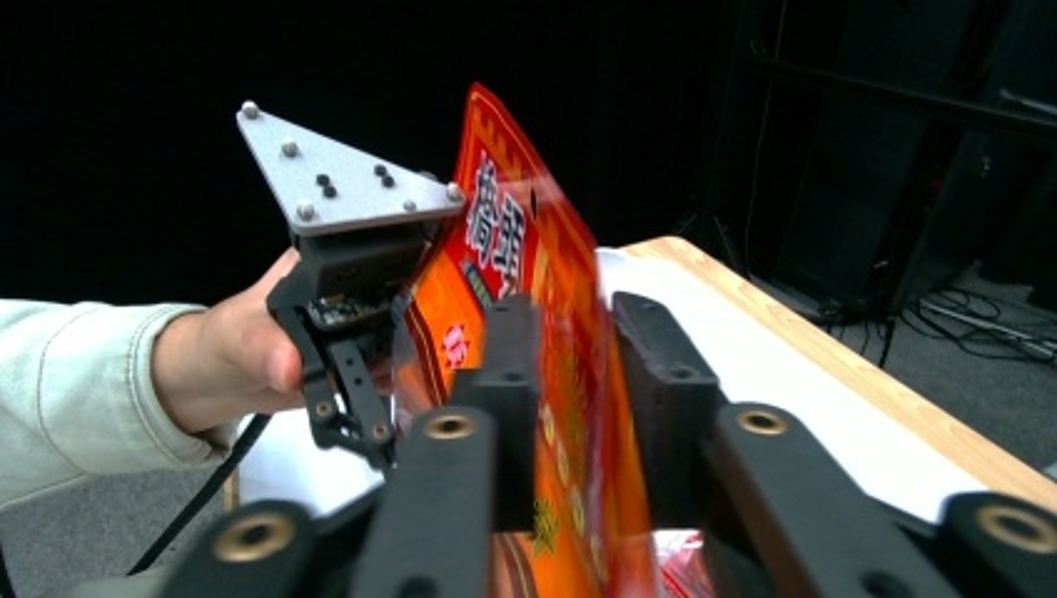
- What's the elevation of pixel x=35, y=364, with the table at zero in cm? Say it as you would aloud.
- twelve centimetres
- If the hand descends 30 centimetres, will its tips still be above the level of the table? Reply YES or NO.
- NO
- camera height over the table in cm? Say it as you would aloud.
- thirty-one centimetres
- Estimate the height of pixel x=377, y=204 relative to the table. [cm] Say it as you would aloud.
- twenty-four centimetres
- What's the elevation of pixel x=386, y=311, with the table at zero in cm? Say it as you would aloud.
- nineteen centimetres
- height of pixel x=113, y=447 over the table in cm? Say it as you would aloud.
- eight centimetres
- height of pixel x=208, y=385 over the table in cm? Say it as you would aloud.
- twelve centimetres
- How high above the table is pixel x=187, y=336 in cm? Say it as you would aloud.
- fourteen centimetres
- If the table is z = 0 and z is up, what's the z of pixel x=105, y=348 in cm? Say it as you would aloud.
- thirteen centimetres
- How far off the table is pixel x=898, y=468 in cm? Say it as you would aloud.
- zero centimetres
